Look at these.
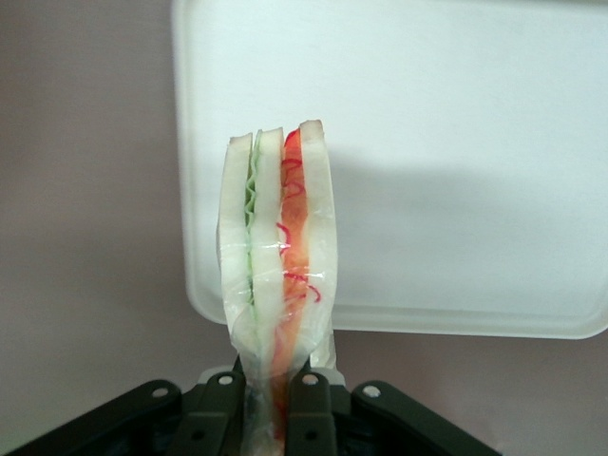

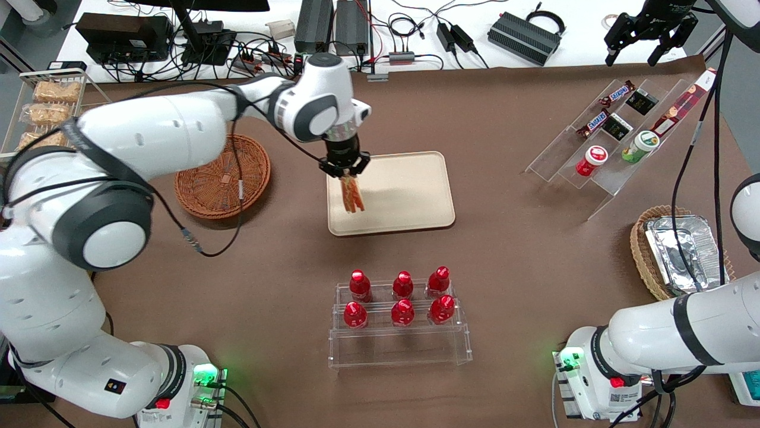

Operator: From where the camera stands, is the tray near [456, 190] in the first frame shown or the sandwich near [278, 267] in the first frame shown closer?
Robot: The closer one is the sandwich.
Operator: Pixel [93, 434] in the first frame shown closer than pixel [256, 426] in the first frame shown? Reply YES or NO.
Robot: YES.
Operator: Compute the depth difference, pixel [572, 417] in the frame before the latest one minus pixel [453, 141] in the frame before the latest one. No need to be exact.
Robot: 0.10 m farther.
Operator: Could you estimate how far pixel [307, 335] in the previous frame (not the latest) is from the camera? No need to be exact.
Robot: 0.13 m.
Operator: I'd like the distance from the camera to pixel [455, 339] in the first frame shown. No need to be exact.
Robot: 0.34 m from the camera.
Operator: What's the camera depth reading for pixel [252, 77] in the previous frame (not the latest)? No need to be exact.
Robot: 0.26 m from the camera.
